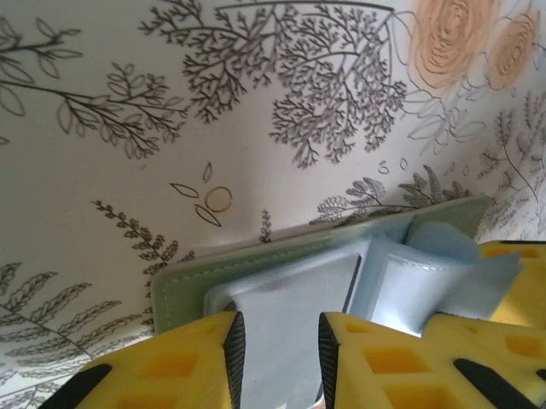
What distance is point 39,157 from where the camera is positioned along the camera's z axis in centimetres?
6.1

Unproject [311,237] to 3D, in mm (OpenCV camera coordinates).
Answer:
(12, 11, 110)

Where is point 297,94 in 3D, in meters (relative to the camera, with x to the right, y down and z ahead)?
(0.005, -0.028, 0.084)

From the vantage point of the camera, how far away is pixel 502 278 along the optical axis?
0.125 metres

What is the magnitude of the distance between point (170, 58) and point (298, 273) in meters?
0.069

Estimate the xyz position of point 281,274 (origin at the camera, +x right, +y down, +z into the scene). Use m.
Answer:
(0.002, 0.021, 0.100)

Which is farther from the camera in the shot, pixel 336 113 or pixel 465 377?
pixel 336 113

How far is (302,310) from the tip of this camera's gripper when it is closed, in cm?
2.0

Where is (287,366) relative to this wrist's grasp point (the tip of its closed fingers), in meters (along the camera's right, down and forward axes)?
(0.002, 0.025, 0.028)

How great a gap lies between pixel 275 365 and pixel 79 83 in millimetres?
104

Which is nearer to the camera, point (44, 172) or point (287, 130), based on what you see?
point (44, 172)

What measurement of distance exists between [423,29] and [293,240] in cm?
7.4

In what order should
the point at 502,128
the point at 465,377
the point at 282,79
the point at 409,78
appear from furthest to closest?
the point at 502,128
the point at 409,78
the point at 282,79
the point at 465,377

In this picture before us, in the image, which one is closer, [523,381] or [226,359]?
[226,359]

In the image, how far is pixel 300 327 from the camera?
11.6cm

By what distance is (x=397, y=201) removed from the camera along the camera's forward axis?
13.0cm

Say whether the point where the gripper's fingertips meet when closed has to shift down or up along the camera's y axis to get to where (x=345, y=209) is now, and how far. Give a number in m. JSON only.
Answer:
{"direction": "up", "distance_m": 0.033}

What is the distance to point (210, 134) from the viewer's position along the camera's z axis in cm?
7.6

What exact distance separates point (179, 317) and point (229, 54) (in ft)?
0.228

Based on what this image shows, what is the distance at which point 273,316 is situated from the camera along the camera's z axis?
0.105 meters

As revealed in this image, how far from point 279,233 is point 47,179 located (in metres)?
0.062

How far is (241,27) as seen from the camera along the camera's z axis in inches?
2.71

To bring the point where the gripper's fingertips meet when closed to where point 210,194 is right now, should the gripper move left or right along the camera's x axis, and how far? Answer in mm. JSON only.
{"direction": "left", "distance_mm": 18}

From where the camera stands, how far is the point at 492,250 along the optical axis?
0.519ft

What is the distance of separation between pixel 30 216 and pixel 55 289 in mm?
19

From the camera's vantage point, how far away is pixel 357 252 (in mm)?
117

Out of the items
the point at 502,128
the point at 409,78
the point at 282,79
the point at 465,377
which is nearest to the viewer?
the point at 465,377
